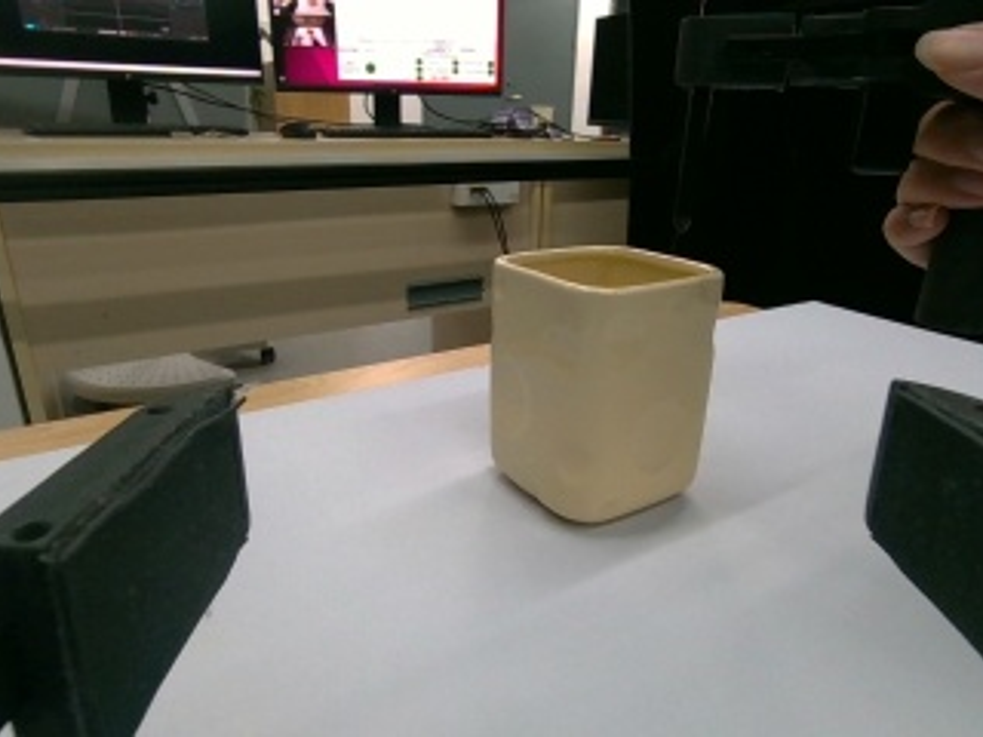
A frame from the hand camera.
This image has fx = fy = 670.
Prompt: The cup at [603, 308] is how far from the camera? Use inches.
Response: 10.1 in

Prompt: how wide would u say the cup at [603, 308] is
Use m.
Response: 0.096 m

